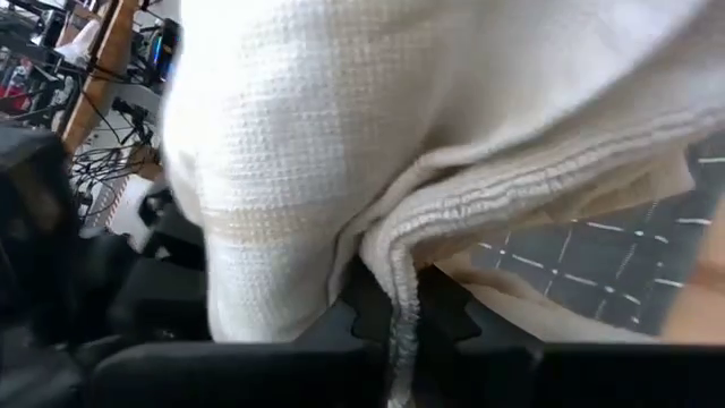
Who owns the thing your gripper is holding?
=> I can't tell from the photo.
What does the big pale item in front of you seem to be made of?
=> Woven fabric, perhaps cotton.
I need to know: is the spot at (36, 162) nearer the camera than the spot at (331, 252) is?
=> no
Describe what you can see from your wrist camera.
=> A large, pale, textured cloth fills most of the view, bunched up between the black jaws at the bottom. To the right is a dark surface with white dashed lines, next to something tan. In the upper left, there's a brown wooden edge with a clutter of black cables and equipment around it.
